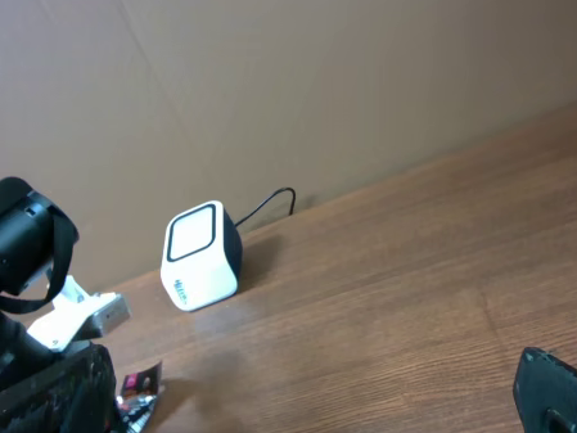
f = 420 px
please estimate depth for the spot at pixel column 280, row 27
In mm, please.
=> About 551 mm
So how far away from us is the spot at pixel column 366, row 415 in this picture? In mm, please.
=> About 290 mm
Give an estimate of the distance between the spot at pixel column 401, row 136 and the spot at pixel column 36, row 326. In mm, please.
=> About 494 mm
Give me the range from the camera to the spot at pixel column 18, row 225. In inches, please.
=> About 11.5 in
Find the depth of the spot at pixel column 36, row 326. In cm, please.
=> About 36.5 cm
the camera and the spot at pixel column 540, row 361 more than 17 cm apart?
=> No
